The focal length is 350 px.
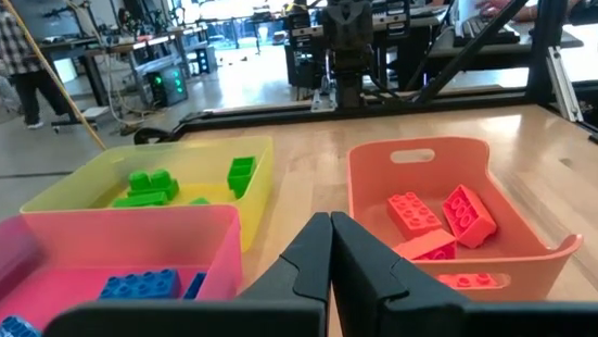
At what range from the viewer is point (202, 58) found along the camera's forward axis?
5470 millimetres

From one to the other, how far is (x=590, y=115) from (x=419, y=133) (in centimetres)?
37.2

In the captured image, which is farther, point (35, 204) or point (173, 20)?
point (173, 20)

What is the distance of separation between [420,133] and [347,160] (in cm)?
30.7

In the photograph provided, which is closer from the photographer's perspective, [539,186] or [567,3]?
[539,186]

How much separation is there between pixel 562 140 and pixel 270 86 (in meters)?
4.424

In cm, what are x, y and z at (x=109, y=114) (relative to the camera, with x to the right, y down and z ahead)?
(-247.5, -69.9, 454.0)

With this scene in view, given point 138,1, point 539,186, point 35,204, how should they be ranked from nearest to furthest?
point 35,204 < point 539,186 < point 138,1

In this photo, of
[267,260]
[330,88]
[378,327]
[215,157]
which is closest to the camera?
[378,327]

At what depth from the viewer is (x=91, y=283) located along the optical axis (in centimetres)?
34.6

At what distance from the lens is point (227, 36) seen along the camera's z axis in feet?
17.632

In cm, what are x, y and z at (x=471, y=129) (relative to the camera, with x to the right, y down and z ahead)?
(29.6, -6.6, 60.3)

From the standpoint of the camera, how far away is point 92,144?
11.936 feet

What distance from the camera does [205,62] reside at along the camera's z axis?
5.525 m

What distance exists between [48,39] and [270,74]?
2756 mm

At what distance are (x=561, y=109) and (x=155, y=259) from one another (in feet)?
2.266

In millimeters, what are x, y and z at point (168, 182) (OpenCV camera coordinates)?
(-177, 19, 476)

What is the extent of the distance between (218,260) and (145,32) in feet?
17.123

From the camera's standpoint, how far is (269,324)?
0.035 m

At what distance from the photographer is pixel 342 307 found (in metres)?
0.087

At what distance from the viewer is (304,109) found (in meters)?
0.788

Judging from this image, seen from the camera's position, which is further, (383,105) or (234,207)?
(383,105)

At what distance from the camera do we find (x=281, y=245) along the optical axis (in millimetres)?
371
